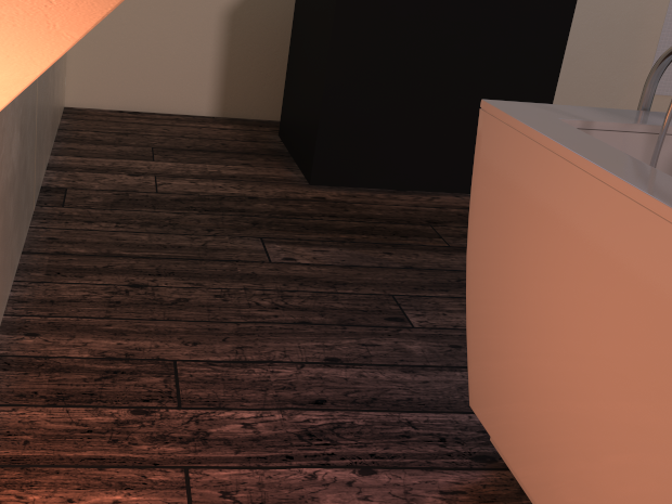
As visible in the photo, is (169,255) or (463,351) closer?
(463,351)

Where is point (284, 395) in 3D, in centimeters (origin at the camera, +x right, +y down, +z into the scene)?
(-11, 30, 201)

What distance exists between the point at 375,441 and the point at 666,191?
0.84 metres

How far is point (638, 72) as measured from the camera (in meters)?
4.86

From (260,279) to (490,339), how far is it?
0.99 metres

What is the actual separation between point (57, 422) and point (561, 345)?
94 centimetres

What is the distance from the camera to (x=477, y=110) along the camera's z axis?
357 cm

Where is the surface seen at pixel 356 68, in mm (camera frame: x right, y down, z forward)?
(70, -651, 3417)

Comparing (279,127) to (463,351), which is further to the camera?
(279,127)

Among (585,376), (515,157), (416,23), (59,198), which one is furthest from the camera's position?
(416,23)

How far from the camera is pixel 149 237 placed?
2.80 m

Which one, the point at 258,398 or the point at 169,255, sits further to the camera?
the point at 169,255

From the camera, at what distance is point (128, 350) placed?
82.7 inches

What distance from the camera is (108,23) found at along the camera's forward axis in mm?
4247

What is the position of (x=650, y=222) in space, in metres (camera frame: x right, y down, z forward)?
(0.39, -0.04, 1.23)

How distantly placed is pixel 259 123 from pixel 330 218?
4.67 ft

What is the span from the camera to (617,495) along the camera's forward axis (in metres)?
1.31

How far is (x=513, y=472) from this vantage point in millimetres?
1788

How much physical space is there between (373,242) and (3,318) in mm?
1235

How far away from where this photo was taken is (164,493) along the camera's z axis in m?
1.63

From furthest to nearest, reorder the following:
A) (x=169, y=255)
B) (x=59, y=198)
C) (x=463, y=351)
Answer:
(x=59, y=198) > (x=169, y=255) > (x=463, y=351)

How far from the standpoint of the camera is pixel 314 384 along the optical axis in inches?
81.4

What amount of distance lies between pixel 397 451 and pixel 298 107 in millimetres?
2231
